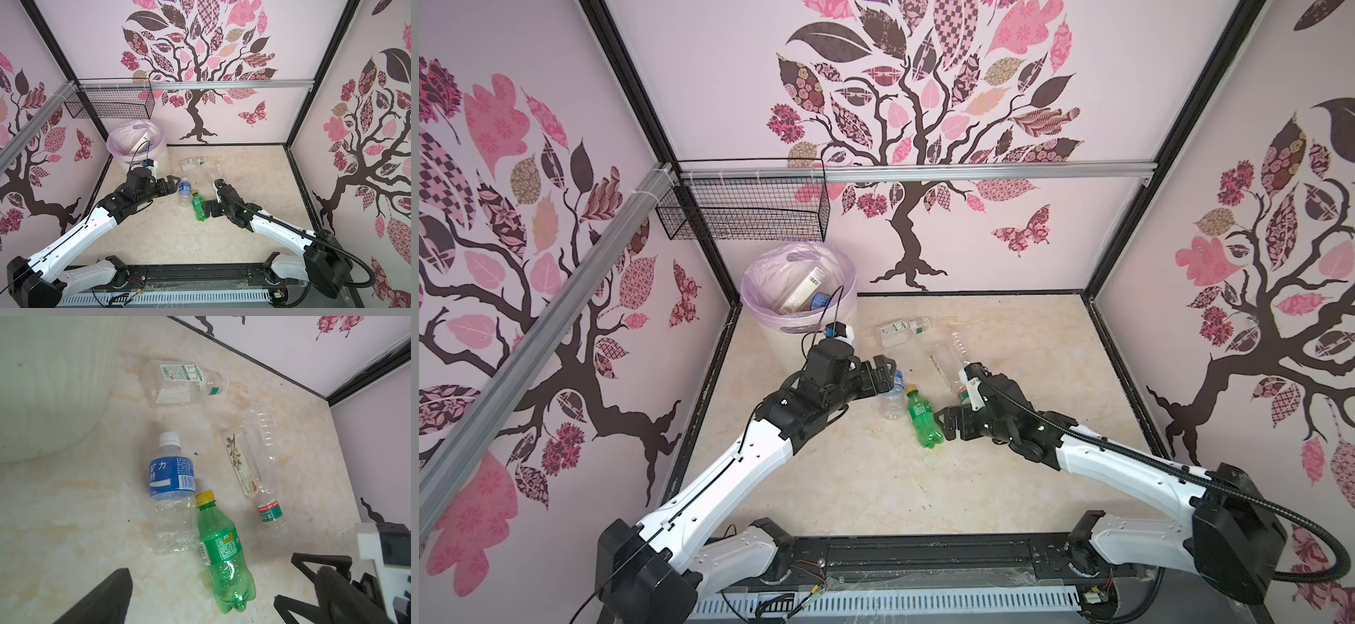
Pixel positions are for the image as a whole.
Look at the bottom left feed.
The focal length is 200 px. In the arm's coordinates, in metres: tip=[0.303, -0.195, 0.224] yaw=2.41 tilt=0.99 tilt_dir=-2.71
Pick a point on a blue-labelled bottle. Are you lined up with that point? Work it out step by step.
Blue-labelled bottle: pixel (172, 480)
Going straight down, the gripper lands at: (137, 568)
Offset right in the image ≈ 0.017 m
Offset up in the image ≈ 0.099 m
Image right, in the arm's axes = (cos(yaw), sin(yaw)) = (cos(2.41), sin(2.41)) = (-0.744, 0.668)
Image up, in the arm's axes = (-sin(yaw), cos(yaw)) = (-0.668, -0.744)
Move = offset right · image right + offset up · image up = 0.017 · (-0.744, 0.668) + 0.099 · (-0.668, -0.744) = (-0.079, -0.062) m
New position = tip + move = (0.303, -0.195) + (-0.079, -0.062) = (0.224, -0.257) m
Distance to move = √((-0.079)² + (-0.062)²) = 0.100 m
Lined up (within 0.02 m)? 0.100 ≥ 0.02, so no
